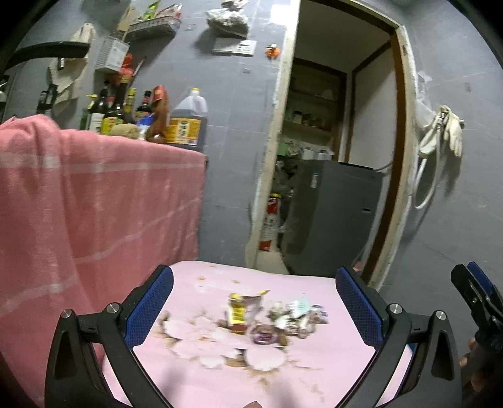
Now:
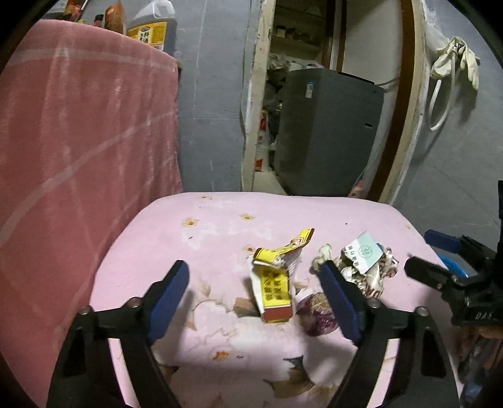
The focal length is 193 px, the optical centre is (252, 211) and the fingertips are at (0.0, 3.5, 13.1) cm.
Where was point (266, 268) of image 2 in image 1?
[234, 303]
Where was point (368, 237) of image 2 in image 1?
[306, 299]
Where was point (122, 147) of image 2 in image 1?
[165, 223]
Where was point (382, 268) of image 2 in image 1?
[309, 316]
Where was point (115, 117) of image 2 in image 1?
[164, 204]
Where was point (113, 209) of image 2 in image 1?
[153, 259]
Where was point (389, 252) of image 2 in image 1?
[314, 307]
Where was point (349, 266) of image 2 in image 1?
[288, 314]
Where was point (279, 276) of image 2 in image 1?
[240, 307]
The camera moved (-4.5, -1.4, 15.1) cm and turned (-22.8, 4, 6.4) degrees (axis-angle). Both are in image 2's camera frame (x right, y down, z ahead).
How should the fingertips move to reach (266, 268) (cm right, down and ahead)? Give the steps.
In image 1: (234, 303)
Lens distortion: too large to triangulate
Depth ≈ 13.4 cm
Right of the camera = (x − centre x) × depth / focal length = (266 − 252) × 13.4 / 193 = 1.0 cm
Down from the camera = (y − centre y) × depth / focal length = (268 − 211) × 13.4 / 193 = 4.0 cm
Offset = (right, down, depth) − fingertips = (1.0, 4.0, 13.4) − (0.0, 3.5, 13.1) = (1.0, 0.5, 0.3) cm
If I closed now, would that point be between the fingertips? yes
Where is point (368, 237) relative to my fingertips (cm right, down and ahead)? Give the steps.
In image 1: (306, 299)
Lens distortion: too large to triangulate
Depth ≈ 17.1 cm
Right of the camera ≈ 11.9 cm
Down from the camera ≈ 2.7 cm
Offset = (right, down, depth) − fingertips = (11.9, 2.7, 17.1) − (0.0, 3.5, 13.1) = (11.9, -0.8, 4.0) cm
If I closed now, would that point be between the fingertips? no
